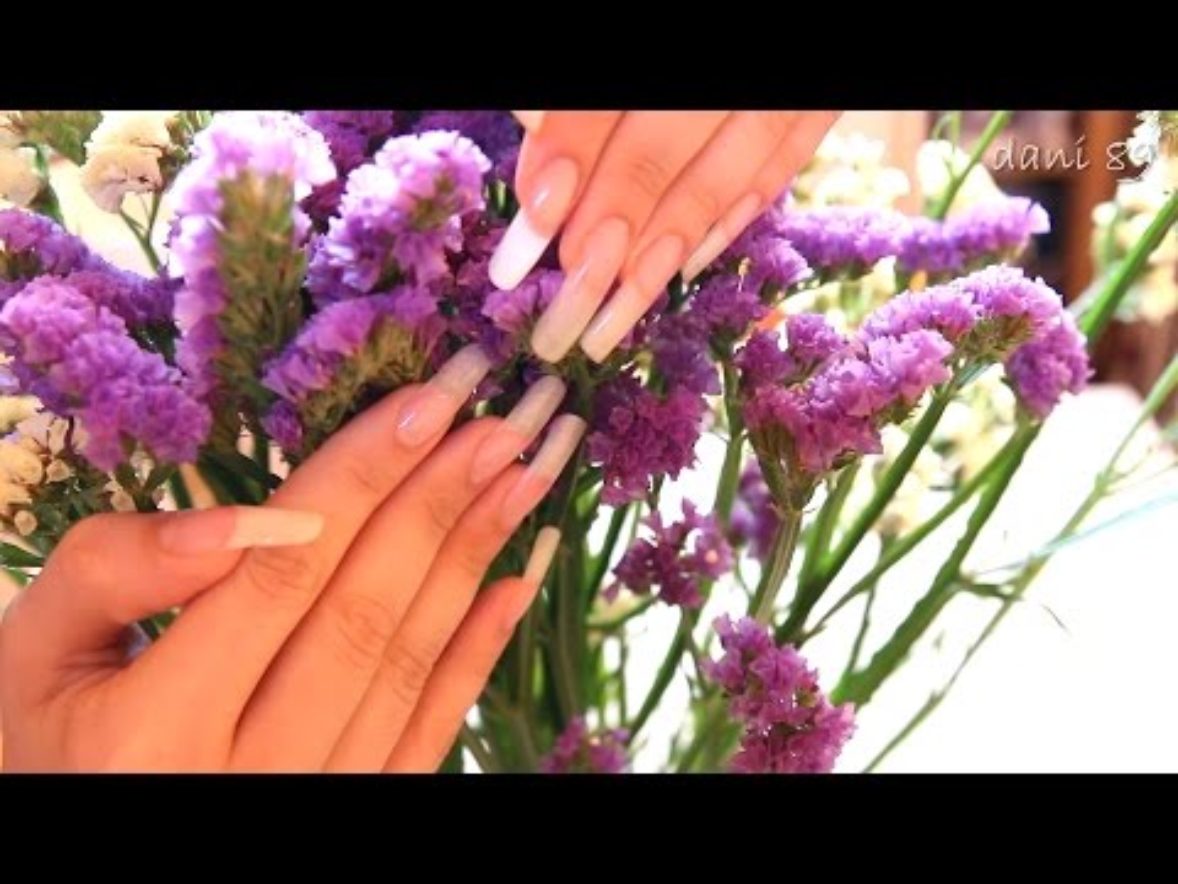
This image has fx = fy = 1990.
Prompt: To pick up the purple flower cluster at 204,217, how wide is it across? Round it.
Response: about 3 cm

